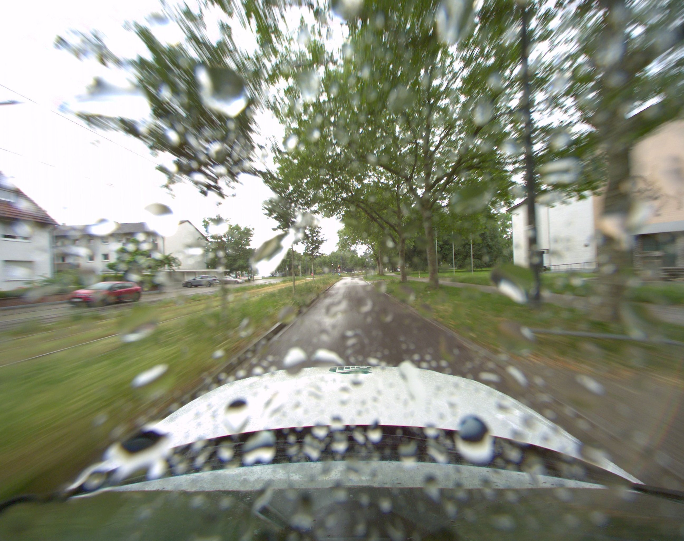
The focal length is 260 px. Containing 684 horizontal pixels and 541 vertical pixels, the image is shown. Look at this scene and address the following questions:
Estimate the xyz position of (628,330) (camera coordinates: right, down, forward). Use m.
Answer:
(4.98, 1.06, 4.52)

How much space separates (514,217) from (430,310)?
127ft

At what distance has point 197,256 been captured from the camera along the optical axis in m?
50.0

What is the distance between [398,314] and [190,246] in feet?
165

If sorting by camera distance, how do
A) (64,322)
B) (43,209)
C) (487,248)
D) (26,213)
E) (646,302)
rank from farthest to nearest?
(487,248) > (43,209) > (26,213) > (64,322) > (646,302)

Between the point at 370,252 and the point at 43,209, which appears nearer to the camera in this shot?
the point at 43,209

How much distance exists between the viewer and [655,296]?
865cm

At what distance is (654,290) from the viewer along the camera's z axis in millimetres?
9432

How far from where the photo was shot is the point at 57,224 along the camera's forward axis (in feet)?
69.0

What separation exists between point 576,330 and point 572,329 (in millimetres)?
151

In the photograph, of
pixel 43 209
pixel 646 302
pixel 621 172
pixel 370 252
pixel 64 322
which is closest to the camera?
pixel 621 172

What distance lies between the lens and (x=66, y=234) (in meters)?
41.6

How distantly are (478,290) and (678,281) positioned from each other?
692 centimetres

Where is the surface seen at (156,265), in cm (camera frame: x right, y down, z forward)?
(-1894, -36, 2553)

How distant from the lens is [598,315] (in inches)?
192

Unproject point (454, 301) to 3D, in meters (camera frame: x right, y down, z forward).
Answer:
(4.17, 1.24, 9.92)

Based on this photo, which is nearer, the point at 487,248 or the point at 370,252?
the point at 487,248

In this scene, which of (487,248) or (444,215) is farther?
(487,248)

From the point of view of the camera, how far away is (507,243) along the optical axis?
7990 centimetres

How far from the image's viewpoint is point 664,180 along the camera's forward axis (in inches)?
912

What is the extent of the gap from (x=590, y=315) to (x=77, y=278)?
36.1 metres

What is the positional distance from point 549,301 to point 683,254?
1038 inches

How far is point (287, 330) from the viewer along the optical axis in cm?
667
